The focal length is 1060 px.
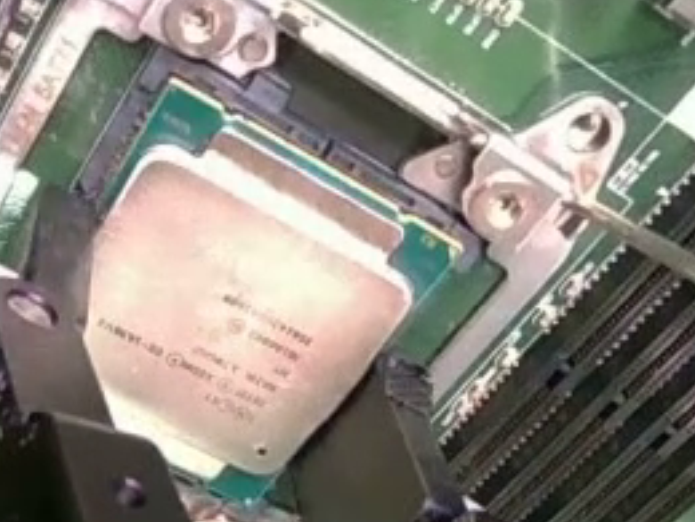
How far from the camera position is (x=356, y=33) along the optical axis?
138mm

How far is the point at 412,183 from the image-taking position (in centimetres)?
14.6

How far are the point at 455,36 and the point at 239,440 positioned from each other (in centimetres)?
6.2

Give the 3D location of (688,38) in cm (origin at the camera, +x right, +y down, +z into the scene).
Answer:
(4.1, -2.7, 14.3)

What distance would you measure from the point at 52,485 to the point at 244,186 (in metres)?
0.064

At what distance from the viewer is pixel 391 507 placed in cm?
13.4

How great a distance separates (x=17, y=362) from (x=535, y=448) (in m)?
0.094

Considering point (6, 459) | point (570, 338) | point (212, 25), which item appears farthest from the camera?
point (570, 338)

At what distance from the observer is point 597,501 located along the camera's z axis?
17.4 centimetres

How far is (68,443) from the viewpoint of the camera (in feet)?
0.278

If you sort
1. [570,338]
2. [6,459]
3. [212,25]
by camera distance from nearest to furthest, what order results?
[6,459]
[212,25]
[570,338]

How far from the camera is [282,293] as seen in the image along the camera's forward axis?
14.3 centimetres

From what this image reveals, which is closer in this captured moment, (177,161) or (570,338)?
(177,161)

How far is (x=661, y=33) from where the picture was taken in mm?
142

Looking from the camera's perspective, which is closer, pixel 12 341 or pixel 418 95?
pixel 12 341

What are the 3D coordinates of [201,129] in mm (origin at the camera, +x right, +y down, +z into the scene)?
(-19, -17, 137)

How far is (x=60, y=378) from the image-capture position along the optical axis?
100 mm

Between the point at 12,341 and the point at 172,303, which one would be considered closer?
the point at 12,341

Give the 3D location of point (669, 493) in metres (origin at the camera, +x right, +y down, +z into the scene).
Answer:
(0.050, 0.037, 0.175)

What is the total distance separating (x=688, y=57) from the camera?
0.144 m

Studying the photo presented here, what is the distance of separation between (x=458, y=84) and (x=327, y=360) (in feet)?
0.130

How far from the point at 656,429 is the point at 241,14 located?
3.50 inches

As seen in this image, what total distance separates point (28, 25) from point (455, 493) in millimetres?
79
